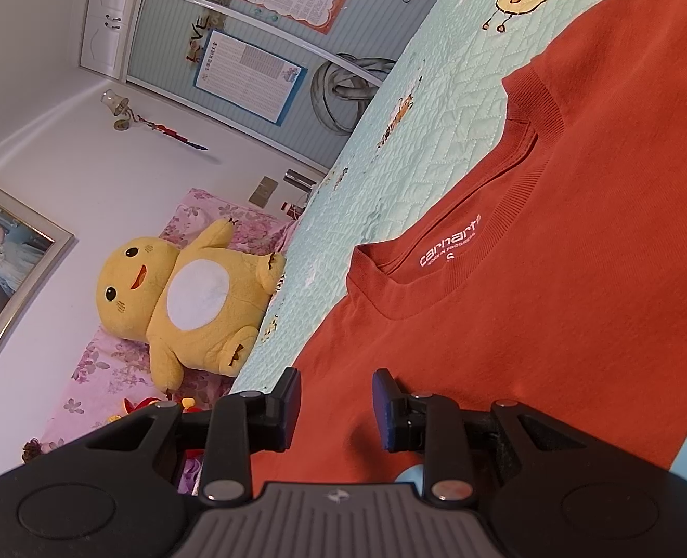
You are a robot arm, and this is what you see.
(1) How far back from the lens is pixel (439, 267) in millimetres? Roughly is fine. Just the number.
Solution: 172
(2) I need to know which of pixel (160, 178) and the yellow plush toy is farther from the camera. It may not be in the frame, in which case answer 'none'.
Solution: pixel (160, 178)
